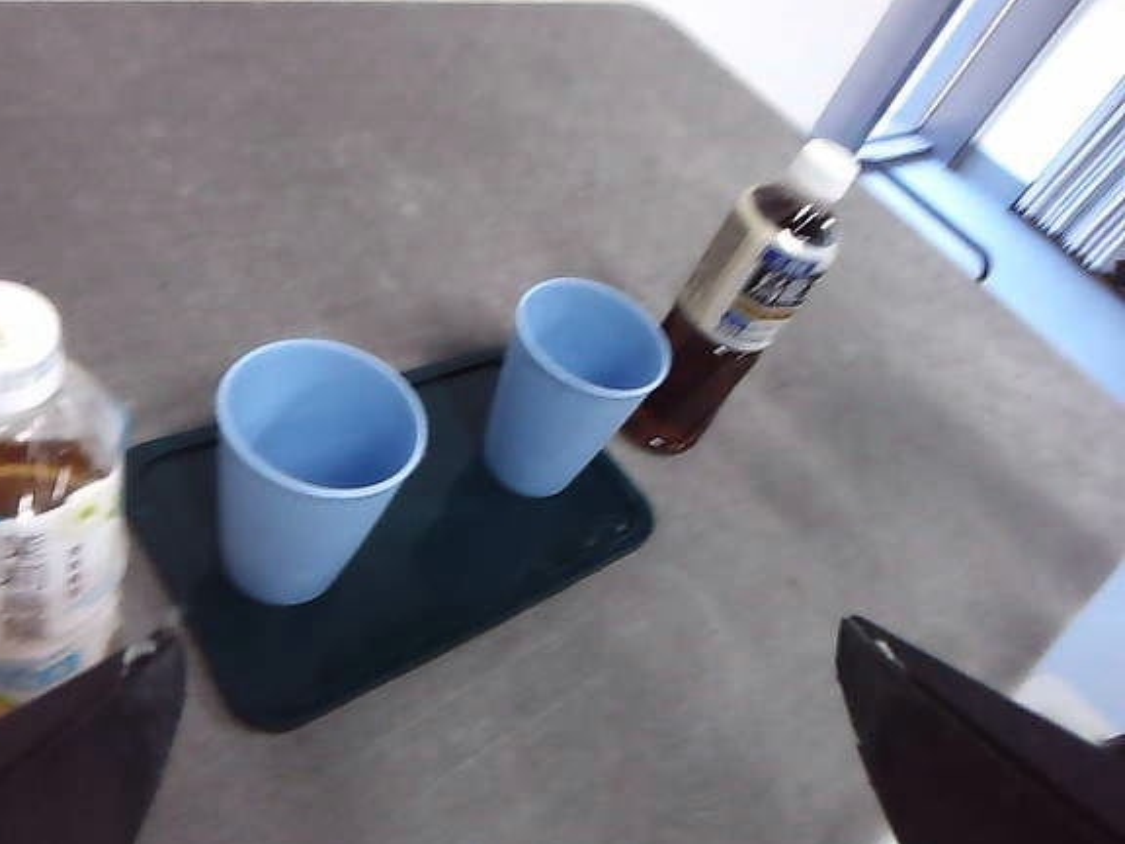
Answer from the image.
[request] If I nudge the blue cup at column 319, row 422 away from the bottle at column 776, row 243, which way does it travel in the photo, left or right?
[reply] left
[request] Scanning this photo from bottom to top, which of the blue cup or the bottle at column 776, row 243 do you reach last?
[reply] the bottle
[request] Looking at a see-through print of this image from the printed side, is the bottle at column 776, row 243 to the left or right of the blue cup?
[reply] right
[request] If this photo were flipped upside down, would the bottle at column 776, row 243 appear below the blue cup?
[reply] yes
